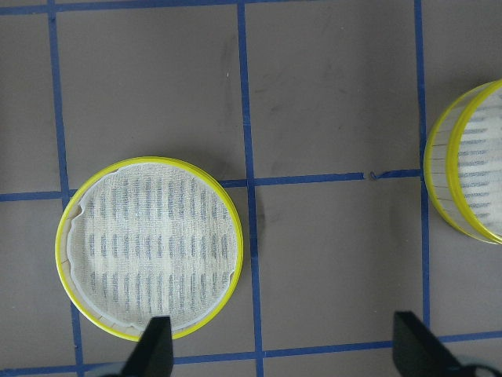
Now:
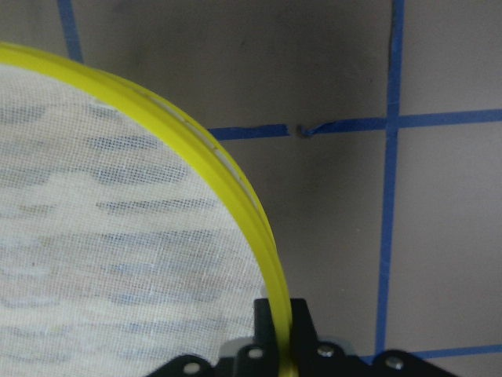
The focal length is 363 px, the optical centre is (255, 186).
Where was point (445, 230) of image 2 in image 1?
[462, 240]
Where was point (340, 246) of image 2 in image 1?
[397, 251]
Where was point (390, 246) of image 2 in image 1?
[428, 251]
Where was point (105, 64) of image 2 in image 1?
[263, 137]
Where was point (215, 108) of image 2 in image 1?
[322, 163]
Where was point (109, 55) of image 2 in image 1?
[266, 133]
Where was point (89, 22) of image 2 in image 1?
[257, 115]
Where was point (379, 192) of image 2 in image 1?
[419, 215]
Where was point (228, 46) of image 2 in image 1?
[331, 129]
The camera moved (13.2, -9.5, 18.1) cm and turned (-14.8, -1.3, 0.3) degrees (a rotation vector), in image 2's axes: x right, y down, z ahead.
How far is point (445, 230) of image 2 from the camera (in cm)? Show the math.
Match in image 1: (462, 240)
Lens distortion: small
Corrected for the turn = (462, 240) rotated by (14.8, 1.3, -0.3) degrees = (472, 145)
Disparity in y = 145 - 230 = -85 px
Pixels from centre = 145 - 186 = -41 px
Depth = (focal length * move down - pixels from centre * move ahead) / disparity = (363 * (-9.5) - (-41) * 18.1) / (-85) = (-3448.5 - (-742.1)) / (-85) = -2706.4 / (-85) = 31.8 cm
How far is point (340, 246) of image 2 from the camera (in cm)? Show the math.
Match in image 1: (397, 251)
Lens distortion: small
Corrected for the turn = (397, 251) rotated by (14.8, 1.3, -0.3) degrees = (405, 156)
Disparity in y = 156 - 246 = -90 px
Pixels from centre = 156 - 186 = -30 px
Depth = (focal length * move down - pixels from centre * move ahead) / disparity = (363 * (-9.5) - (-30) * 18.1) / (-90) = (-3448.5 - (-543)) / (-90) = -2905.5 / (-90) = 32.3 cm
